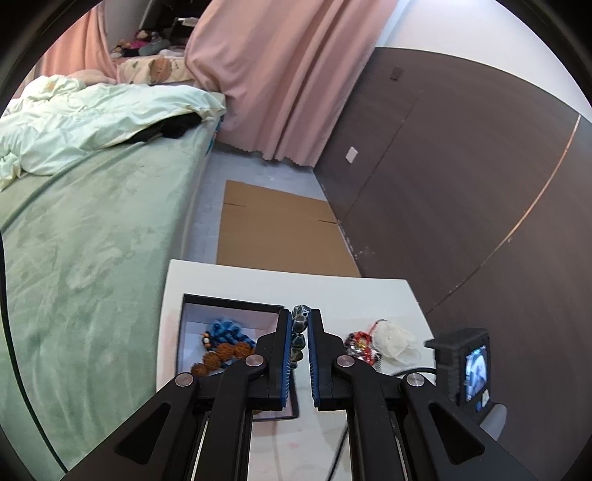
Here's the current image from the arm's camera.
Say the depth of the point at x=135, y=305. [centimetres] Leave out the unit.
21.8

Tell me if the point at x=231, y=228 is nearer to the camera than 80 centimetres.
no

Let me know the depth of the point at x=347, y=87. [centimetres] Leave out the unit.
121.9

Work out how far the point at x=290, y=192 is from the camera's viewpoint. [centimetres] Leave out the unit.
141.9

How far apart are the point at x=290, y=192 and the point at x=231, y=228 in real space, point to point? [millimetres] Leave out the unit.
560

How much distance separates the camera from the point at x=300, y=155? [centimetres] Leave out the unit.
158.5

